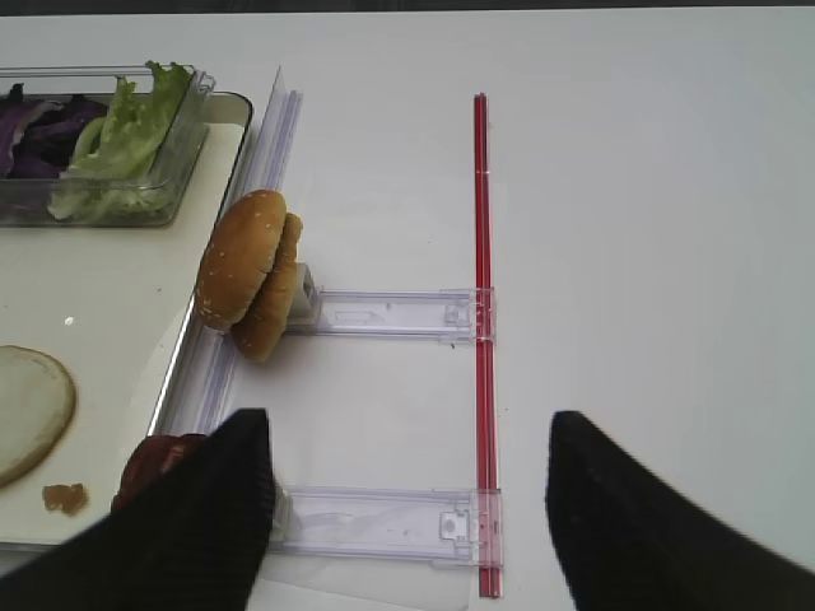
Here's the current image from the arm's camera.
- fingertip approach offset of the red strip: 18.9 cm.
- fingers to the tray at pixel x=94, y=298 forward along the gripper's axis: 25.7 cm.
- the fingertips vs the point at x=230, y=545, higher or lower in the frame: Higher.
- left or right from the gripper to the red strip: Right.
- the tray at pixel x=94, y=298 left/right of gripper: Left.
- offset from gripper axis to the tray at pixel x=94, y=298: 19.2 cm left, 7.4 cm down.
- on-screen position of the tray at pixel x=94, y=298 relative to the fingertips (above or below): Above.
